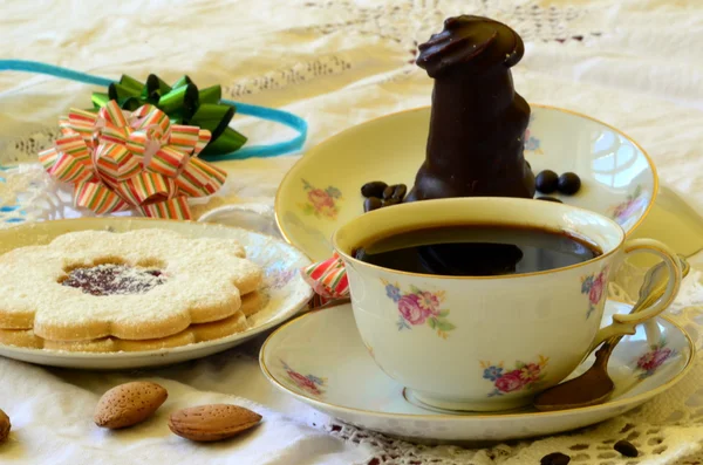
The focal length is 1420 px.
Estimate depth: the white coffee cup @ (x=487, y=310). [centimetres] Answer in a sentence. I'd estimate 41.8 cm.
In this picture, how far from the camera is the ribbon loop @ (x=132, y=159) in centimetres? Answer in a sentence. It's roughly 64.6 cm from the lens.
At what distance from the camera does the chocolate figure @ (x=473, y=114) appear in centimetres? Tell me briefly. Around 54.9 cm.
Which is nearer to us in this shot, point (x=31, y=397) or point (x=511, y=183)? Tell me briefly. Point (x=31, y=397), by the look of it.
Quick one: depth of the saucer @ (x=393, y=410) in centimetres? Tell me briefly. Close to 44.3 cm.
